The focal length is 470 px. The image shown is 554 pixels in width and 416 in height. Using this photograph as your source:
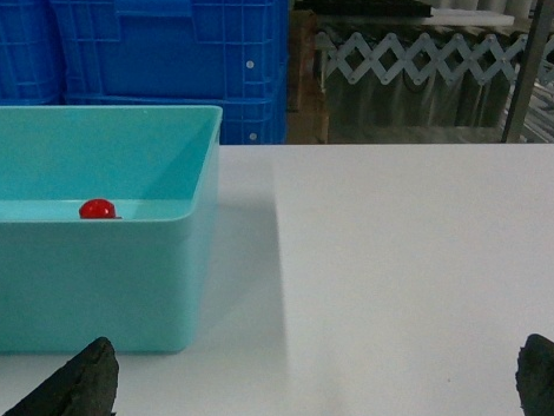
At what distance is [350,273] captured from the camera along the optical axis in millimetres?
392

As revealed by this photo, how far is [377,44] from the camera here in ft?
5.139

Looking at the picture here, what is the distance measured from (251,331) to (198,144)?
0.213 meters

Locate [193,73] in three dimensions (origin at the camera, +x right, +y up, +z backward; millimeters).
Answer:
(-118, 191, -673)

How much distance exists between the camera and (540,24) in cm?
129.4

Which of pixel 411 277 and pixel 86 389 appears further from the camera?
pixel 411 277

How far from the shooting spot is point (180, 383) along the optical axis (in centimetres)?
28.5

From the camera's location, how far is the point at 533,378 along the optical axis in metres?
0.094

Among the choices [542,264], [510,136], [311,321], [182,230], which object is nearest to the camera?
[182,230]

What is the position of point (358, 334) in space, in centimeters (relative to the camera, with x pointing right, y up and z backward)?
(5.7, -8.8, -32.9)

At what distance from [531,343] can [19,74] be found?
2.372ft

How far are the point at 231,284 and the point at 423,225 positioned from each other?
20.9 centimetres

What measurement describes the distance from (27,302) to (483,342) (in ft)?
0.971

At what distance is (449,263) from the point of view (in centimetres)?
41.2

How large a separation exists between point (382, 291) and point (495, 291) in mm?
92

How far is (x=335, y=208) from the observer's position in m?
0.492

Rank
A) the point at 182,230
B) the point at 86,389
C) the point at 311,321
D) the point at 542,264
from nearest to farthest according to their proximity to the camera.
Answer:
the point at 86,389 < the point at 182,230 < the point at 311,321 < the point at 542,264

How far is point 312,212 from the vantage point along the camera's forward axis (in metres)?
0.482

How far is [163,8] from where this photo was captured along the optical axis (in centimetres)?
62.0

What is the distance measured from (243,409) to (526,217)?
0.371 meters

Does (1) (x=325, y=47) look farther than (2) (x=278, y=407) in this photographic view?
Yes

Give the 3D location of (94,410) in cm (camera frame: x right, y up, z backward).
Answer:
(-3.3, -3.7, -8.6)

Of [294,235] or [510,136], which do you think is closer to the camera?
[294,235]
